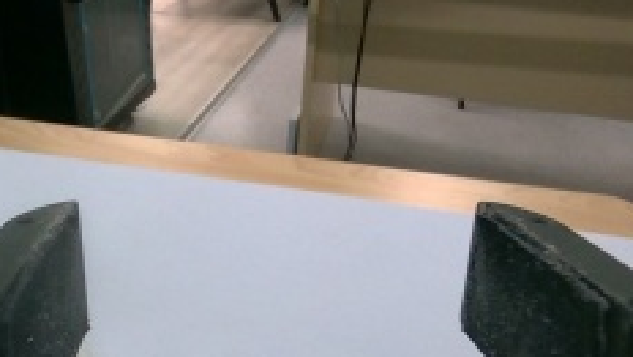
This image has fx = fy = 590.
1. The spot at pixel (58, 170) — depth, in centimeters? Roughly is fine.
44
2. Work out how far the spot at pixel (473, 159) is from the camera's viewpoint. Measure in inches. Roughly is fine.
84
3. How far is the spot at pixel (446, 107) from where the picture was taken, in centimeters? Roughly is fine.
252
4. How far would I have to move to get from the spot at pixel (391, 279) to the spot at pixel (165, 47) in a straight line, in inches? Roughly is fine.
113
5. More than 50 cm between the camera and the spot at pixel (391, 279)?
No.
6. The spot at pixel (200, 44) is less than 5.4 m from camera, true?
Yes.
